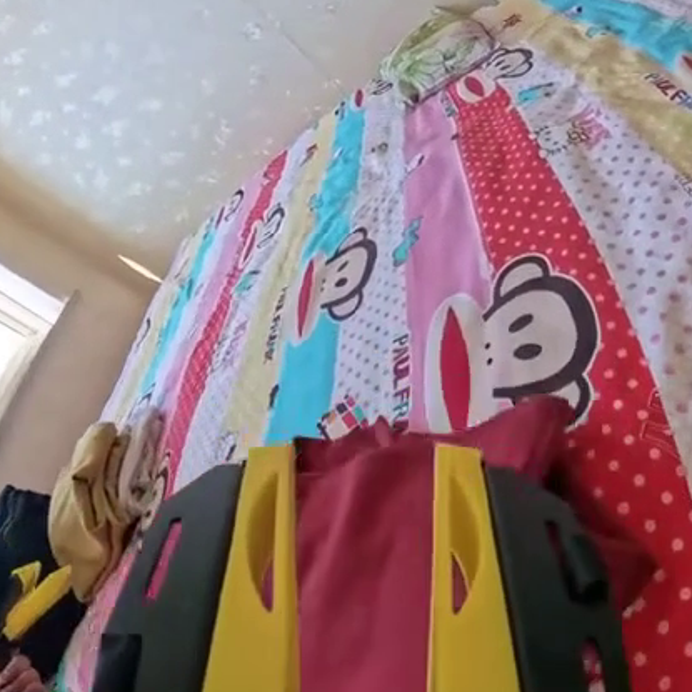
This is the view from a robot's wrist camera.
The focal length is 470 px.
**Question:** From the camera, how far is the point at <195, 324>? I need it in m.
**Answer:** ~1.099 metres

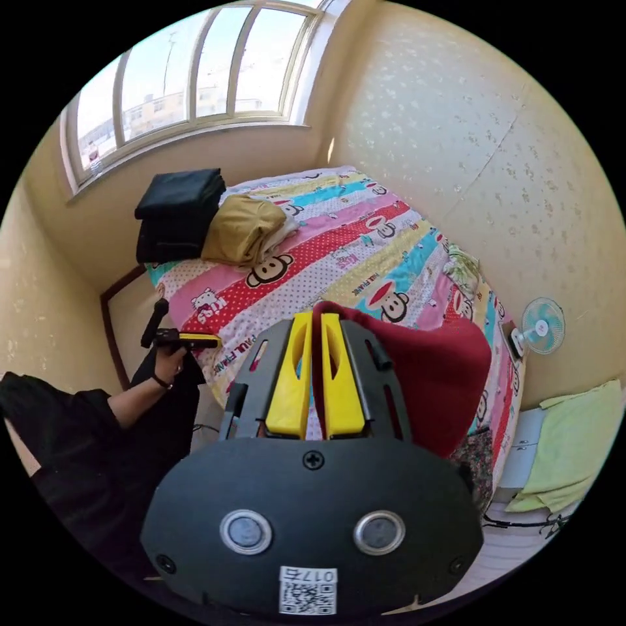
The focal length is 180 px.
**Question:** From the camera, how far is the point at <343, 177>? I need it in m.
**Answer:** ~1.099 metres

